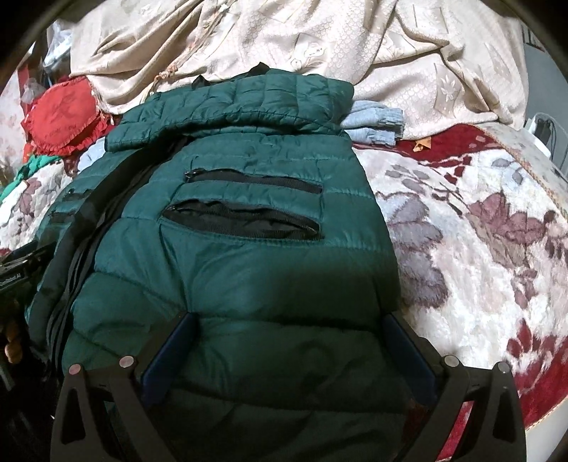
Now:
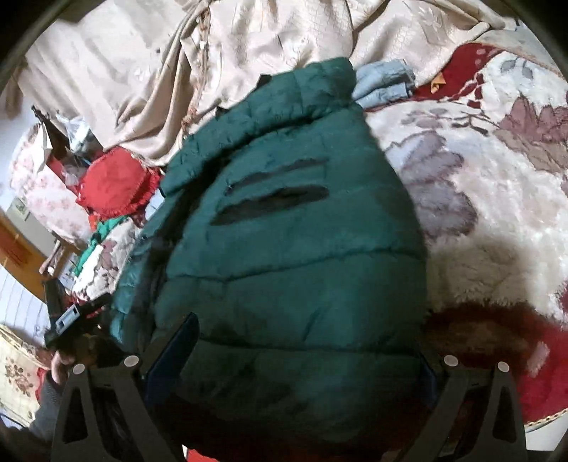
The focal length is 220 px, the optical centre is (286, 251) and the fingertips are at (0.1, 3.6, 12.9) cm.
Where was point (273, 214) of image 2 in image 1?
[250, 239]
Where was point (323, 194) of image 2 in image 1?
[318, 236]
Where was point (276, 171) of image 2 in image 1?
[257, 178]
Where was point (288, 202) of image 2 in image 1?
[270, 229]
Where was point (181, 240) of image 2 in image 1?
[119, 219]
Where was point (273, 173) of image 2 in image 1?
[254, 180]
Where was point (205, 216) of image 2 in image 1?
[156, 199]
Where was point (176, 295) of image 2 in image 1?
[106, 298]
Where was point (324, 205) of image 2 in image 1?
[319, 251]
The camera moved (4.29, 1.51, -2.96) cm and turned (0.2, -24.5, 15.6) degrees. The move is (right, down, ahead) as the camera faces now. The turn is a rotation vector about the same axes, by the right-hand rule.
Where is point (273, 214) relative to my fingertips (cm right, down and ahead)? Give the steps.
Same point in image 1: (250, 239)
Lens distortion: small
Corrected for the turn = (250, 239) rotated by (-0.2, 24.5, -15.6) degrees = (343, 237)
Shift in x = 343 − 273 = 70 px
Pixels from centre = 343 − 286 = 57 px
Depth = (focal length × move right − pixels from centre × move ahead) ÷ shift = (220 × 4.29 − 57 × (-2.96)) ÷ 70 = (943.8 − (-168.72)) ÷ 70 = 1112.52 ÷ 70 = 15.9 cm
Right of the camera = (x − centre x) × depth ÷ focal length = (273 − 286) × 15.9 ÷ 220 = -0.9 cm
Down from the camera = (y − centre y) × depth ÷ focal length = (214 − 251) × 15.9 ÷ 220 = -2.7 cm
Offset = (right, down, depth) − fingertips = (-0.9, -2.7, 15.9) − (0.1, 3.6, 12.9) = (-1.0, -6.3, 3.0) cm
Between the fingers? no
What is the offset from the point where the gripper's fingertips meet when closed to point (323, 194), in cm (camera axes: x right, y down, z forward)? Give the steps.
Same point in image 1: (318, 236)
Lens distortion: small
Corrected for the turn = (318, 236) rotated by (-0.2, 24.5, -15.6) degrees = (420, 211)
Shift in x = 420 − 323 = 97 px
Pixels from centre = 420 − 286 = 134 px
Depth = (focal length × move right − pixels from centre × move ahead) ÷ shift = (220 × 4.29 − 134 × (-2.96)) ÷ 97 = (943.8 − (-396.64)) ÷ 97 = 1340.44 ÷ 97 = 13.8 cm
Right of the camera = (x − centre x) × depth ÷ focal length = (323 − 286) × 13.8 ÷ 220 = 2.3 cm
Down from the camera = (y − centre y) × depth ÷ focal length = (194 − 251) × 13.8 ÷ 220 = -3.6 cm
Offset = (right, down, depth) − fingertips = (2.3, -3.6, 13.8) − (0.1, 3.6, 12.9) = (2.2, -7.2, 0.9) cm
Between the fingers? no
